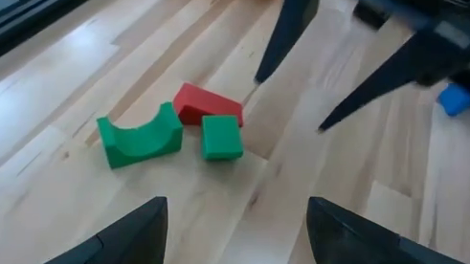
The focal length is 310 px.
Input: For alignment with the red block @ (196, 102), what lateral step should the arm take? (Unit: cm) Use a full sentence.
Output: Measured sideways from the fingers, the position of the red block @ (196, 102) is 2.5 cm left.
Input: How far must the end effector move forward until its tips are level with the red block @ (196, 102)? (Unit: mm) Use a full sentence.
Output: Along where the gripper points, the separation between its tips and the red block @ (196, 102) is 172 mm.
